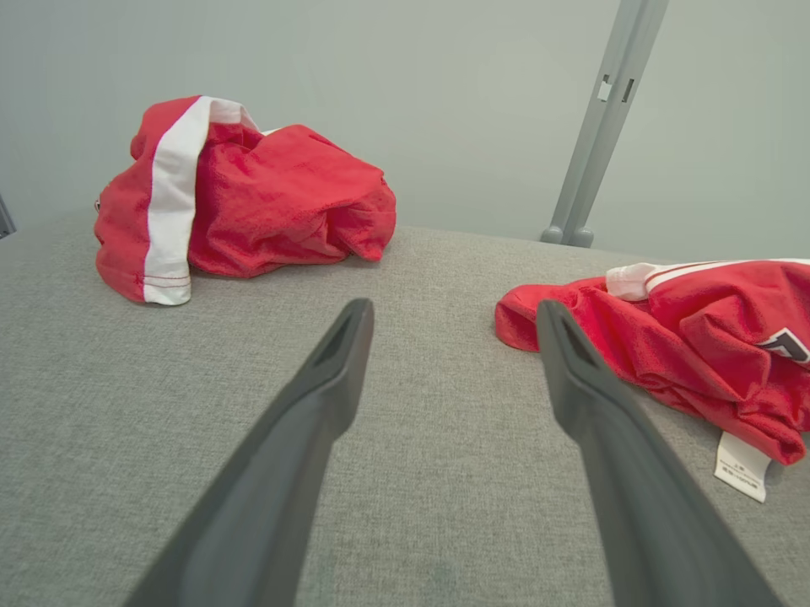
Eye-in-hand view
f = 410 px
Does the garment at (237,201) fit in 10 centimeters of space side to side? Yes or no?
No
